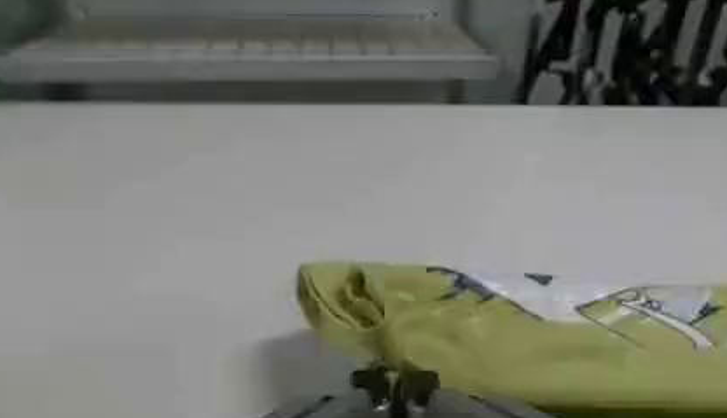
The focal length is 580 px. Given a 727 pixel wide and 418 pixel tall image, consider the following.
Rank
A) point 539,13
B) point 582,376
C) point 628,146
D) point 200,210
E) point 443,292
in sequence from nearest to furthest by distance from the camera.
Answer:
point 582,376
point 443,292
point 200,210
point 628,146
point 539,13

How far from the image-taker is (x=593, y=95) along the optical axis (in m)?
1.18

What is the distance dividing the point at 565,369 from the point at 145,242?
256mm

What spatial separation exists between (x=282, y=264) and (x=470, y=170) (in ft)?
0.66

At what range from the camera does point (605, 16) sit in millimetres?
1131

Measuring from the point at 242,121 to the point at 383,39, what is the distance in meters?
0.69

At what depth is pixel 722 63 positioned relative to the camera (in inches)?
54.28

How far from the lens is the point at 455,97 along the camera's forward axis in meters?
1.40

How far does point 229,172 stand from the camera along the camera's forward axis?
455 millimetres

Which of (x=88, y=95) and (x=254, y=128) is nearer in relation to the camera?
(x=254, y=128)

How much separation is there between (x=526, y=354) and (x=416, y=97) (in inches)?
48.67

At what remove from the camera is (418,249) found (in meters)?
0.36

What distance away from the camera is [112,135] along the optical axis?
0.52 metres

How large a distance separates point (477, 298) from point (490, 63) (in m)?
0.83

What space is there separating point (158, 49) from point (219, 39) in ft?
0.44

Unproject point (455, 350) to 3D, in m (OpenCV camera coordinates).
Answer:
(0.038, 0.060, 0.240)

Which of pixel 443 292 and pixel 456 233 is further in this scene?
pixel 456 233

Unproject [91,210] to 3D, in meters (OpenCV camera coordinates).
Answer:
(-0.186, 0.001, 0.392)

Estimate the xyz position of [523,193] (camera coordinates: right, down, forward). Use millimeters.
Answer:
(121, -11, 439)

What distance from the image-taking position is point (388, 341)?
0.24 metres

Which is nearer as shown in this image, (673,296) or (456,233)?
(673,296)

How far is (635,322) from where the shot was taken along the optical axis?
287 mm

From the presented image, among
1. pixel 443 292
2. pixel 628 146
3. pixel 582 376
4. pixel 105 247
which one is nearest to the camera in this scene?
pixel 582 376
